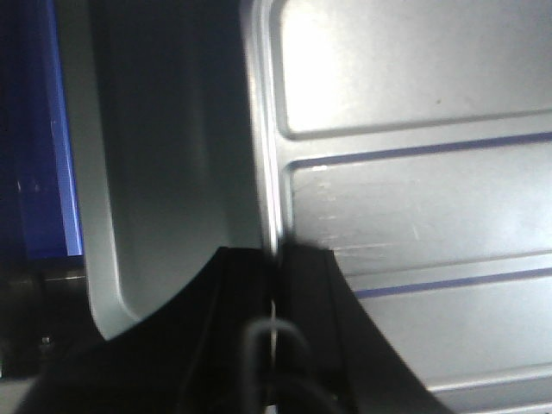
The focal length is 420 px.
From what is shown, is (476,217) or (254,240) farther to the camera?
(254,240)

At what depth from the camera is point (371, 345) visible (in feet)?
0.243

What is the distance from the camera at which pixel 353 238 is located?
0.134 meters

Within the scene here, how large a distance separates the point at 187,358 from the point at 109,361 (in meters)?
0.011

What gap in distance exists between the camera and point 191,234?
0.688 ft

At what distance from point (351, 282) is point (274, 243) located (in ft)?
0.118

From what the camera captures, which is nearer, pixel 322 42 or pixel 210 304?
pixel 210 304

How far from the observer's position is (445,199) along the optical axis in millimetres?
134

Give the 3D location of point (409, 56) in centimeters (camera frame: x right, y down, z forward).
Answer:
(4.2, -3.9, 12.8)

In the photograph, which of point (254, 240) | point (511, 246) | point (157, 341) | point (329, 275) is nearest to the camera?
point (157, 341)

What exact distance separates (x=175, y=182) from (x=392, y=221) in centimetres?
11.2

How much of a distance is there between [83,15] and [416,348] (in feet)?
0.633

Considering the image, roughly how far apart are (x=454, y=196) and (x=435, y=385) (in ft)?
0.221

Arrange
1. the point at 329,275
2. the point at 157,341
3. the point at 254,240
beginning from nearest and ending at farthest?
the point at 157,341, the point at 329,275, the point at 254,240

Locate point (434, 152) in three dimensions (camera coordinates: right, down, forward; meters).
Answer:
(0.051, -0.011, 0.132)

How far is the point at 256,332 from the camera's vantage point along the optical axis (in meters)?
0.083

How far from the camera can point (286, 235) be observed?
0.403ft

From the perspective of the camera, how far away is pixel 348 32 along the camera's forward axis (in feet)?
0.413

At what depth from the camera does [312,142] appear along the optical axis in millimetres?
128

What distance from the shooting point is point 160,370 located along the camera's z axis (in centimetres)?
6.2

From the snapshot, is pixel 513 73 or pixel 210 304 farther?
pixel 513 73

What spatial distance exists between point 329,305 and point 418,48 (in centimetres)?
8.3

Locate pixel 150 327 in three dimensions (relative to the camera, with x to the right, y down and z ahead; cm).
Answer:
(-2.0, 2.4, 7.5)
